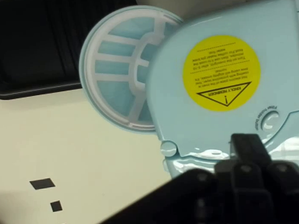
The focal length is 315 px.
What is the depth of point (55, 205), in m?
0.562
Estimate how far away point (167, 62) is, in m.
0.264
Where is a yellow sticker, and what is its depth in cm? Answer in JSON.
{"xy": [222, 72], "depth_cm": 26.4}
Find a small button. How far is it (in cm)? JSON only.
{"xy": [271, 121], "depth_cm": 27.6}
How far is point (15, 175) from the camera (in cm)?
54.1
